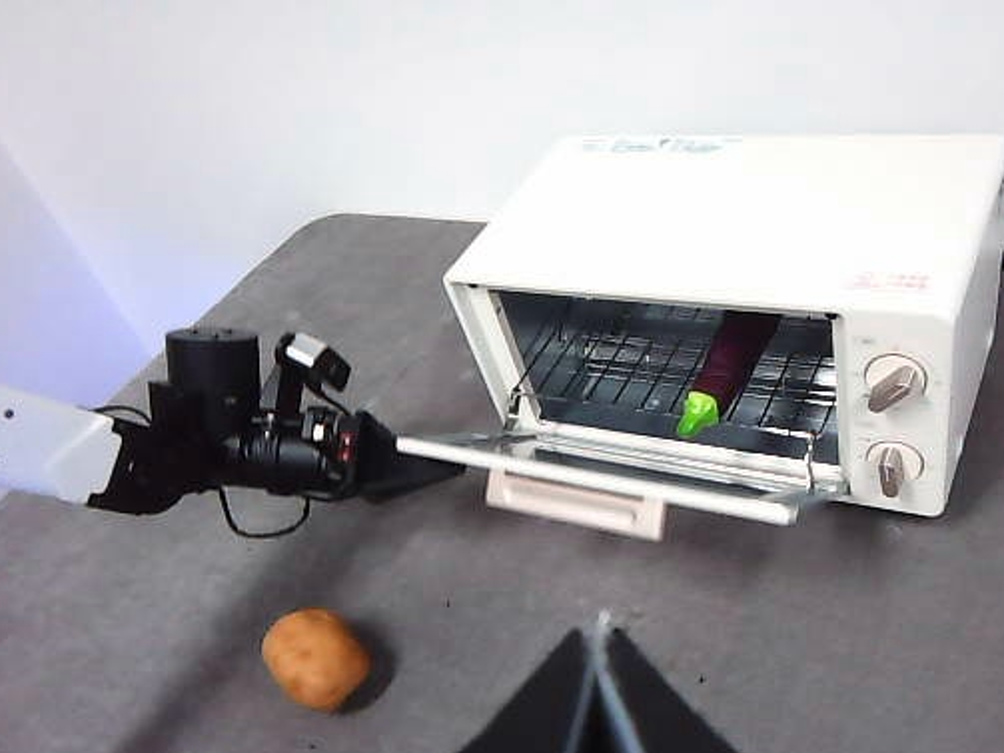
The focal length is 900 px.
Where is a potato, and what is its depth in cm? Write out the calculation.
Location: (314, 658)
Edge pixels: (277, 620), (349, 692)
Span in pixels = √((349 - 277)² + (692 - 620)²) = 102 px
True span ≈ 7.7 cm
Distance from the camera = focal length · true span / span in pixels = 900 · 7.7 / 102 = 67.9 cm
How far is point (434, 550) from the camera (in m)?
0.749
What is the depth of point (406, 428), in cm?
86.7
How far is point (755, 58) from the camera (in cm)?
83.7
